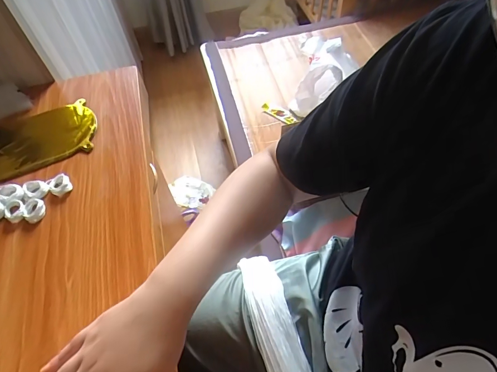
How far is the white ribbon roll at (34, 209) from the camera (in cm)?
44.6
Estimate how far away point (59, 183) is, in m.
0.462
